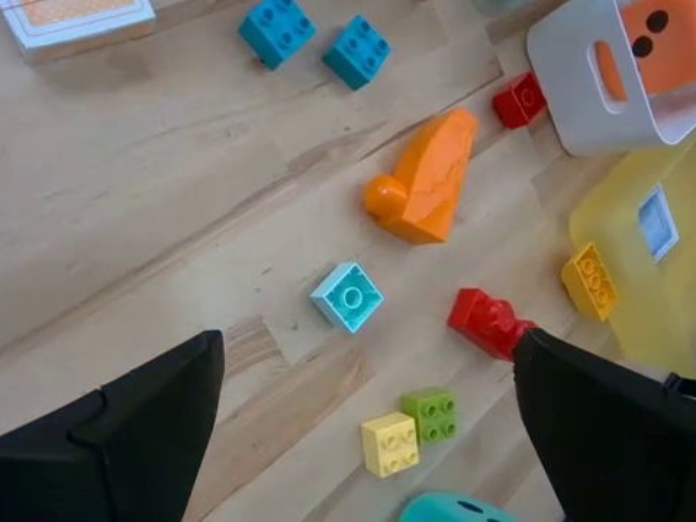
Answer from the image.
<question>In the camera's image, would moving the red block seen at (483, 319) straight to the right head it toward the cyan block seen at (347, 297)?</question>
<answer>no</answer>
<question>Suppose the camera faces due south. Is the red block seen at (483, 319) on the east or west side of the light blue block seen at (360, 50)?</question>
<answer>west</answer>
